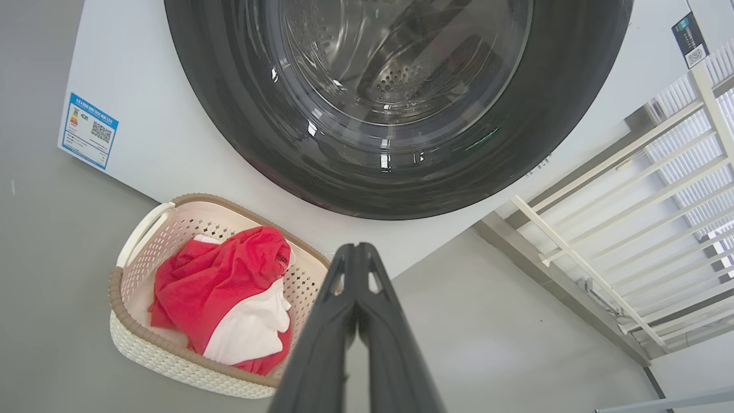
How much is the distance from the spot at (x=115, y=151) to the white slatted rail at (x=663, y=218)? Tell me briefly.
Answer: About 2248 mm, straight-line.
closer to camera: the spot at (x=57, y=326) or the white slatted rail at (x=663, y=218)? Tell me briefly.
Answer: the spot at (x=57, y=326)
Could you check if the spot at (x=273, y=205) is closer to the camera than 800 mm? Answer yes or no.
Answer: Yes
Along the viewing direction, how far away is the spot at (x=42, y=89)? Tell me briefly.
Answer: Approximately 477 mm.
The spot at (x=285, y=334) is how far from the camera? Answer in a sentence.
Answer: The spot at (x=285, y=334) sits about 530 mm away.
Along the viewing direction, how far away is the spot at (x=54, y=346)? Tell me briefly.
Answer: Approximately 338 mm.
